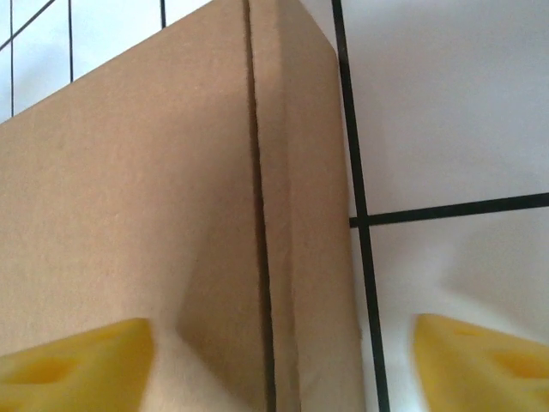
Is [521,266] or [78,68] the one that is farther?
[78,68]

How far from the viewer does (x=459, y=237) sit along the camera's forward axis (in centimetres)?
10.8

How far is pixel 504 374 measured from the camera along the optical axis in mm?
60

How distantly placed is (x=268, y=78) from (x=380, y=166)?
0.055 m

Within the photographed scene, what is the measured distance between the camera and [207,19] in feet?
0.332

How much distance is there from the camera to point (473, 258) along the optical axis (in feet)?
0.345

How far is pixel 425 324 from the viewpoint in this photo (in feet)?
0.277

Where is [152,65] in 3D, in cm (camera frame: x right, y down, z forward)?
(-4.1, -4.8, 11.2)

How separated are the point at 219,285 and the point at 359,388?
69mm

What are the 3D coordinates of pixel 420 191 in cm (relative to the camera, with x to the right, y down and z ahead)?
(5.0, -0.6, 11.5)

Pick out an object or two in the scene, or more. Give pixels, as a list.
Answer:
- box (154,215)

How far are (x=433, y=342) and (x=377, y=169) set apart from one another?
6.3cm

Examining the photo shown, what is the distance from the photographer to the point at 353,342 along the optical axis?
0.117 metres

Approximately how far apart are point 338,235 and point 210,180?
0.047 meters

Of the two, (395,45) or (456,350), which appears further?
(395,45)

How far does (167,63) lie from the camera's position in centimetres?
10.9

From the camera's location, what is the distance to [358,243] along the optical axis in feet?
0.411

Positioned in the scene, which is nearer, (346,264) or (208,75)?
(208,75)
